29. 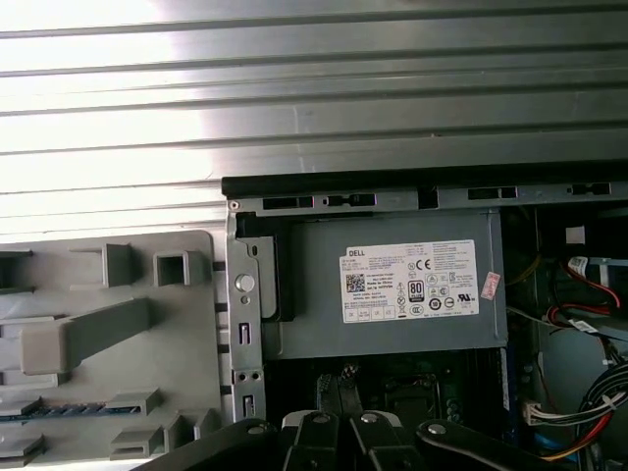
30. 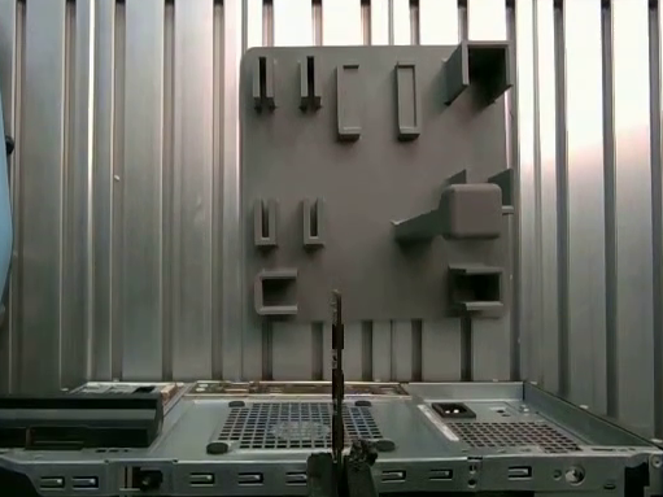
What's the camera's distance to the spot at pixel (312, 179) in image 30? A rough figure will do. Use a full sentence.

In camera coordinates, the spot at pixel (312, 179) in image 30 has a depth of 405mm.

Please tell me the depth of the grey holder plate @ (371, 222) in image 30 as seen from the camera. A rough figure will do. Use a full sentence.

The image puts the grey holder plate @ (371, 222) in image 30 at a depth of 407mm.

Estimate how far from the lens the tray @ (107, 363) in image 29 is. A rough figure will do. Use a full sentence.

The estimated depth of the tray @ (107, 363) in image 29 from the camera is 365mm.

